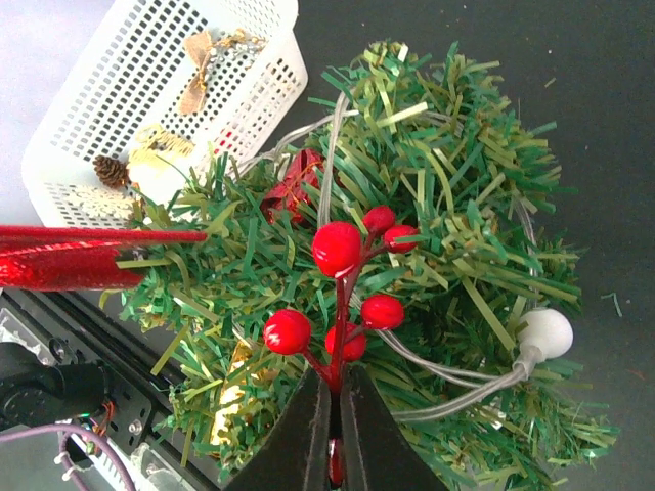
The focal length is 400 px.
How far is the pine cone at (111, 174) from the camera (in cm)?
53.8
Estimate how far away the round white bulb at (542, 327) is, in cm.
11.8
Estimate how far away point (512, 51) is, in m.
0.353
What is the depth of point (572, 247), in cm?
30.5
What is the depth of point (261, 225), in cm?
11.6
